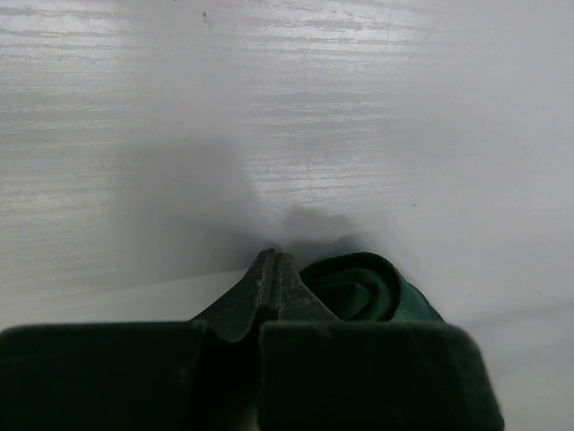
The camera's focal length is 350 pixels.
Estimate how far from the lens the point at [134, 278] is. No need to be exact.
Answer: 5 inches
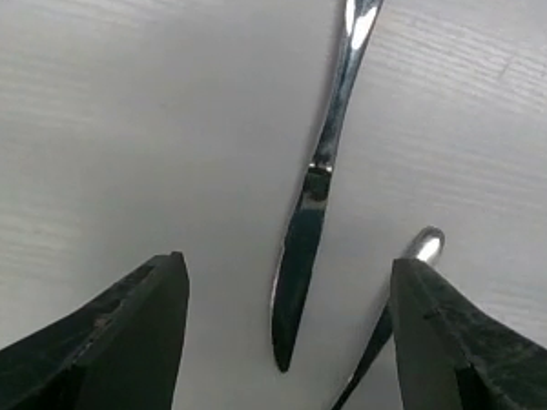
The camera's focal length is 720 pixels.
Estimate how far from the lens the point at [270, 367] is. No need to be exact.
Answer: 13 inches
